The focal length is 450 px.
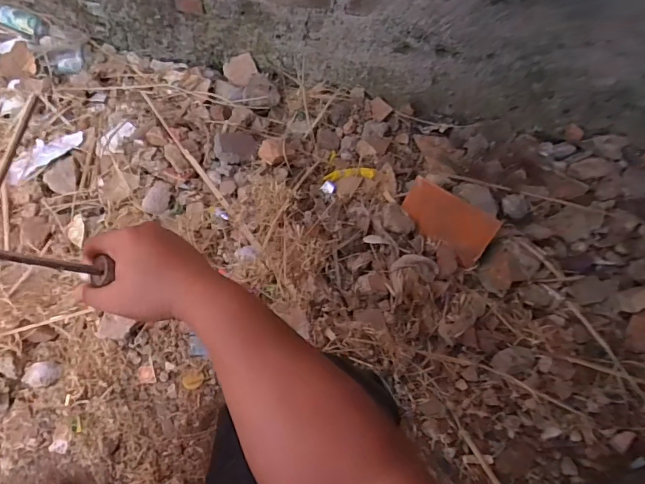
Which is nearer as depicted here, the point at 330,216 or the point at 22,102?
the point at 330,216

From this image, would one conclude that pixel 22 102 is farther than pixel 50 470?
Yes

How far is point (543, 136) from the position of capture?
134.6 centimetres

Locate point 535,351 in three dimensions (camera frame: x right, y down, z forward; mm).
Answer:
(420, 217, 888)

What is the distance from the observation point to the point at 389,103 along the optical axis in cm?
123.1

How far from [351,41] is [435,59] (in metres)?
0.22

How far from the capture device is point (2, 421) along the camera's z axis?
764mm

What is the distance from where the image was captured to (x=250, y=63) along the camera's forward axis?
1.21 m

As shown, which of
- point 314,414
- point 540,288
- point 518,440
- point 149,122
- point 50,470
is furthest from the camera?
point 149,122

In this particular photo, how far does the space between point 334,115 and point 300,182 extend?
0.843ft

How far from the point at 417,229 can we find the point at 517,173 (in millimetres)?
377

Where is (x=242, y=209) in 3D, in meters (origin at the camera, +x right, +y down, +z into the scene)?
(-0.172, -0.069, 0.969)

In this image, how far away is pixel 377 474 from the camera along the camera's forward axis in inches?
12.84

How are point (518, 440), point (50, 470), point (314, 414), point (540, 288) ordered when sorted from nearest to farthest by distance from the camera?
point (314, 414) → point (50, 470) → point (518, 440) → point (540, 288)

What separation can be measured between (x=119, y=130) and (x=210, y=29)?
36.3 cm

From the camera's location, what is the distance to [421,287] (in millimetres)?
911

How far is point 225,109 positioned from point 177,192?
0.28 metres

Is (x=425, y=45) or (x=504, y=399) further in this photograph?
(x=425, y=45)

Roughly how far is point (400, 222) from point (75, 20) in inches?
41.25

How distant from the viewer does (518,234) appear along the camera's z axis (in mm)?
980

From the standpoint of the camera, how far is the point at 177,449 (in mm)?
789

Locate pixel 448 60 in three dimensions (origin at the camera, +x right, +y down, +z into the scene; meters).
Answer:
(0.324, -0.466, 1.156)

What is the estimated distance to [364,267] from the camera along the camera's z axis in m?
0.92
